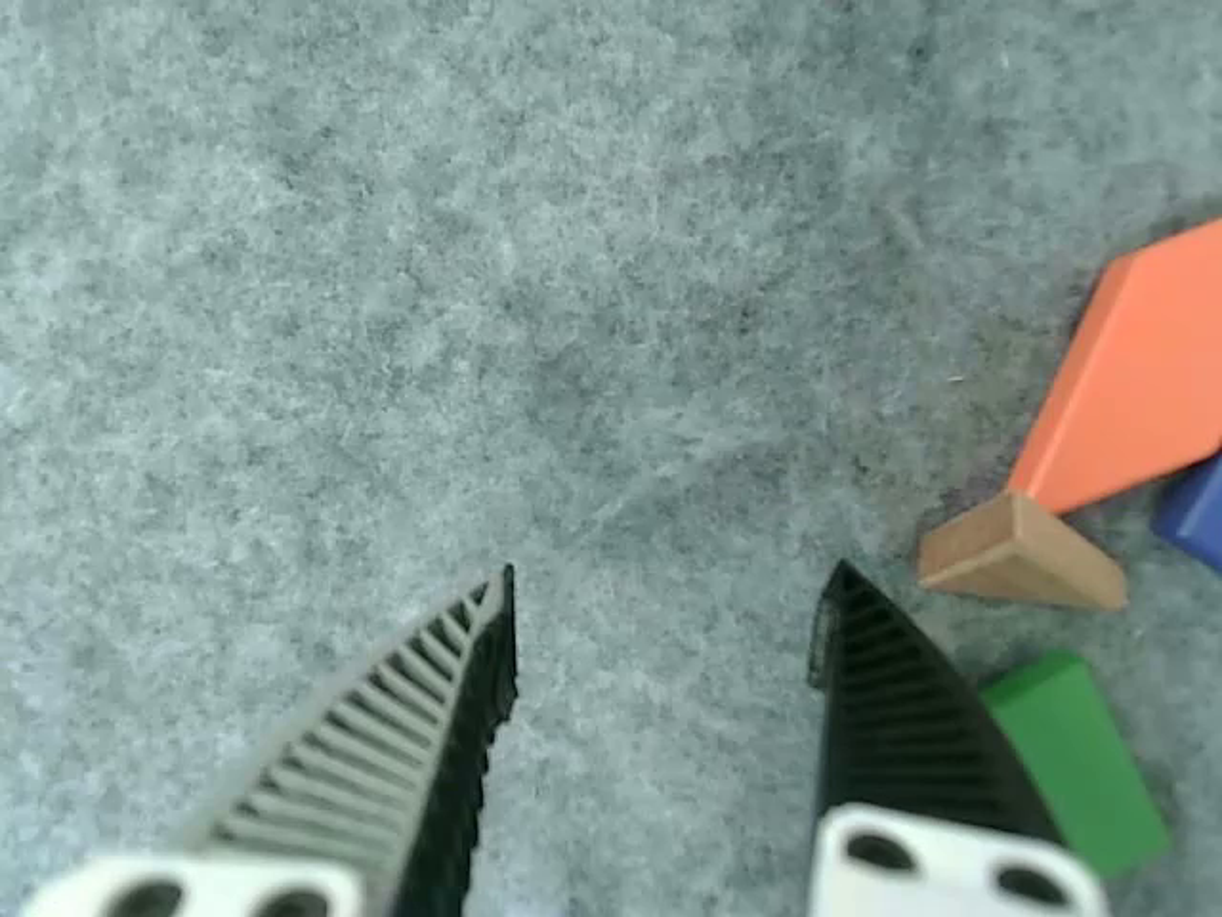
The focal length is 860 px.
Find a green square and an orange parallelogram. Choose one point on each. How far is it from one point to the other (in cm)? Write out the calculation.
Green square: pixel (1077, 757), depth ≈ 13.3 cm
Orange parallelogram: pixel (1146, 371), depth ≈ 13.0 cm
Difference across the image ≈ 5.9 cm
Depth difference = 13.3 − 13.0 = 0.3 cm
Total distance = √(difference across the image² + depth difference²) = √(5.9² + 0.3²) = 5.9 cm
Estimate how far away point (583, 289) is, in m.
0.14
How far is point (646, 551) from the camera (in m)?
0.14
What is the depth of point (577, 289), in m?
0.14
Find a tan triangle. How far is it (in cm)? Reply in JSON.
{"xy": [1020, 556], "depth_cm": 12.1}
